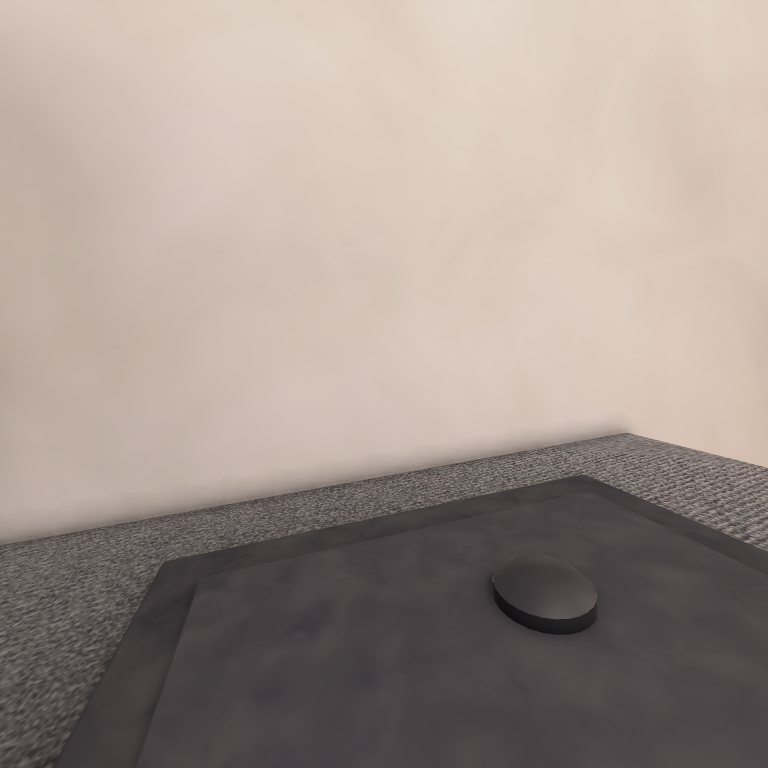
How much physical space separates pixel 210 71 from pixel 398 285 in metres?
0.394

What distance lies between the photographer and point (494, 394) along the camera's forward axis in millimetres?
692

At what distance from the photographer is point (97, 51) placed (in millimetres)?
485

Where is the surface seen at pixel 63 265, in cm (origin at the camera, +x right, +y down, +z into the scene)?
(-42.7, -15.8, 49.8)

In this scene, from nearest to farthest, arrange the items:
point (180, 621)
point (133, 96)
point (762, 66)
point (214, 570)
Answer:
point (180, 621) → point (214, 570) → point (133, 96) → point (762, 66)

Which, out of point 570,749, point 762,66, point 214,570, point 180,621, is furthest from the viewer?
point 762,66

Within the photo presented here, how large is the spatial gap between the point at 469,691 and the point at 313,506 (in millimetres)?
355

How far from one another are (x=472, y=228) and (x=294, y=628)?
2.048 ft

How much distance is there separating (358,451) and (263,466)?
0.506 feet

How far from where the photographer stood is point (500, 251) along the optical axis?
26.26 inches

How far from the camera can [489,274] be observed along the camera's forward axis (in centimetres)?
66.6

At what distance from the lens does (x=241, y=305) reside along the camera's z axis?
0.561 m

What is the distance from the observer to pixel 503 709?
213 mm

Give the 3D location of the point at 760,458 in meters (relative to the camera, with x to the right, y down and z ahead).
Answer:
(0.914, 0.181, 0.907)

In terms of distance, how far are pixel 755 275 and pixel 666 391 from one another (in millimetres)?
349

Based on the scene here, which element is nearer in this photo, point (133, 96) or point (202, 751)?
point (202, 751)

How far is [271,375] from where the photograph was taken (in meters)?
0.583

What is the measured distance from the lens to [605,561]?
33.7 centimetres

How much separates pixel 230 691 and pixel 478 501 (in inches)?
13.16

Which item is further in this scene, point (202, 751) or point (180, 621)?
point (180, 621)

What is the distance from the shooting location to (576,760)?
186 mm

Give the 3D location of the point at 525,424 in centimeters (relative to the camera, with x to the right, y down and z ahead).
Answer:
(27.2, 7.8, 71.7)
